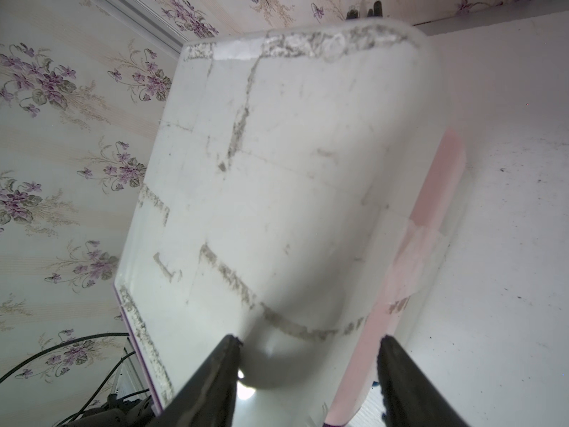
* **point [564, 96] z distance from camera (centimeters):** 20.1
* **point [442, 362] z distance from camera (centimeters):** 22.9
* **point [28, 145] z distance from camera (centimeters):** 51.1
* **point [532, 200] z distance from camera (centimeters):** 20.4
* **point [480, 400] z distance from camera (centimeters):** 20.6
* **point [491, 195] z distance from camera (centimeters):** 22.5
